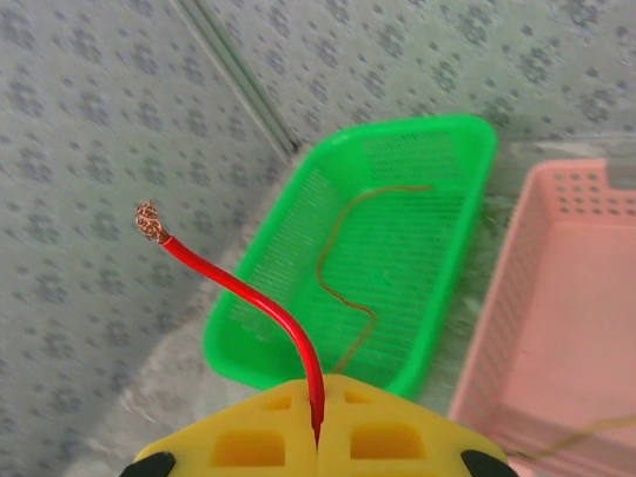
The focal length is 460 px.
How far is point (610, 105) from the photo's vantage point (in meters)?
0.532

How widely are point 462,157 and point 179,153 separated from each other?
18.02 inches

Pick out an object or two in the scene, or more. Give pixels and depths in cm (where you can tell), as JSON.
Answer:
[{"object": "red cable", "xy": [251, 297]}, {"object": "green basket", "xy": [416, 238], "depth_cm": 58.5}, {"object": "orange cable", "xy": [346, 302]}]

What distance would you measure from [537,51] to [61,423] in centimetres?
81.8

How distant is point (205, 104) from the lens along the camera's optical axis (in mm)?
790

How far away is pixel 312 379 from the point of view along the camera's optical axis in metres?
0.083

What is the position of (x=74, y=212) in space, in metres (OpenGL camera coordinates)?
(-0.351, 0.037, -0.654)

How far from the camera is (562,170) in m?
0.447

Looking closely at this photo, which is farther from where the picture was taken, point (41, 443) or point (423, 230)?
point (41, 443)

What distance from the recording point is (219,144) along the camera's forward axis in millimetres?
821

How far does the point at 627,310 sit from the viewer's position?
1.355 feet

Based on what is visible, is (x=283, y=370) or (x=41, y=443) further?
(x=41, y=443)

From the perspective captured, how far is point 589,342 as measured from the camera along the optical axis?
41.2 cm

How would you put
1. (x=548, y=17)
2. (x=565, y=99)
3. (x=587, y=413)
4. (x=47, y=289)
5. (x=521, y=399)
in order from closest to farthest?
(x=587, y=413) → (x=521, y=399) → (x=548, y=17) → (x=565, y=99) → (x=47, y=289)

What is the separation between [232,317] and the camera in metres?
0.542

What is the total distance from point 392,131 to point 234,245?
33.2cm

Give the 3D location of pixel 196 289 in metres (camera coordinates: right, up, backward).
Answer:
(-0.199, -0.082, -0.749)

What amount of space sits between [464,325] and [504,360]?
7.1 cm
